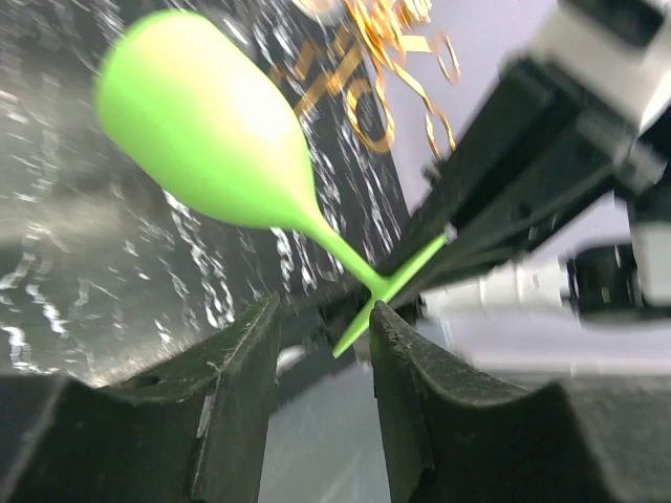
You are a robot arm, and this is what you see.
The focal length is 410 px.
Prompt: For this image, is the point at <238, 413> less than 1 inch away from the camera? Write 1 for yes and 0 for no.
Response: 0

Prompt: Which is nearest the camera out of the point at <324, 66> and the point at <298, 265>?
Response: the point at <298, 265>

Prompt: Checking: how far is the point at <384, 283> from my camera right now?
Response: 7.5 inches

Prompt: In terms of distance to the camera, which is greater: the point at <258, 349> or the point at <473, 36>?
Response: the point at <473, 36>

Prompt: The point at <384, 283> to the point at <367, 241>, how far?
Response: 23.1 inches

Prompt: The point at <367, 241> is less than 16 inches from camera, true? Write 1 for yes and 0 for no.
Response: 0

